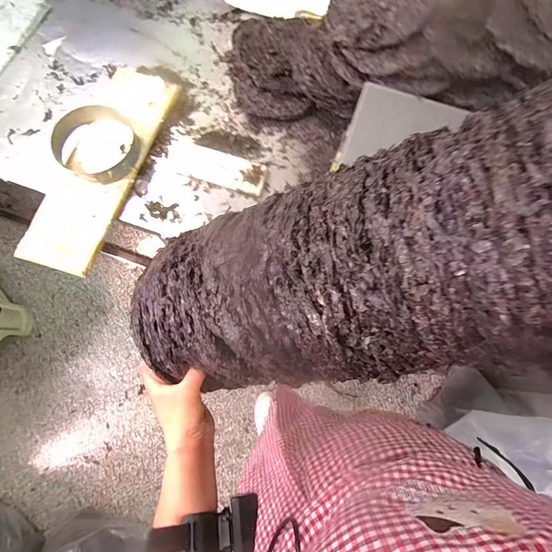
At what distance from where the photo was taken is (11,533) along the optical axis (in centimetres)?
99.3

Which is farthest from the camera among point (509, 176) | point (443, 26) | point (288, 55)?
point (288, 55)

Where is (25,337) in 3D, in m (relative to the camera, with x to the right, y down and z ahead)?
(-0.939, 0.231, 1.262)

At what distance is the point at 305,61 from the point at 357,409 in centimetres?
111.1

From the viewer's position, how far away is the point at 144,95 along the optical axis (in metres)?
0.80

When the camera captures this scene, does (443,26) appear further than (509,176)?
Yes

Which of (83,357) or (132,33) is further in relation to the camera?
(83,357)

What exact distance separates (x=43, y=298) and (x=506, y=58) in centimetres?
157.4

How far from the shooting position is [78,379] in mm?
1231

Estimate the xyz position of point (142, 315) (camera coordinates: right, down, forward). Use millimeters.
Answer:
(-154, 45, 386)

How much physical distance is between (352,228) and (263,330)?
11.4cm

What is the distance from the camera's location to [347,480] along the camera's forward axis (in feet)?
1.11

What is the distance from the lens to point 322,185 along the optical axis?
0.30 metres

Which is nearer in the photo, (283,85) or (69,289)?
(283,85)

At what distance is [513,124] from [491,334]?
0.13 meters

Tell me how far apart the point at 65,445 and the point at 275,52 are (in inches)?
55.26

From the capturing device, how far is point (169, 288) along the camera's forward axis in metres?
0.35

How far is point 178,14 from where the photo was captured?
0.88 meters

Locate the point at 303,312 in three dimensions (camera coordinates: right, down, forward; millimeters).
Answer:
(21, 29, 265)

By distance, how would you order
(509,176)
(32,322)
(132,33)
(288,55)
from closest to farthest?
(509,176) < (288,55) < (132,33) < (32,322)

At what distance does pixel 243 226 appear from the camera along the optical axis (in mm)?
319

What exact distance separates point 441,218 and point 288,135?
2.182ft

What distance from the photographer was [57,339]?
127.0 cm
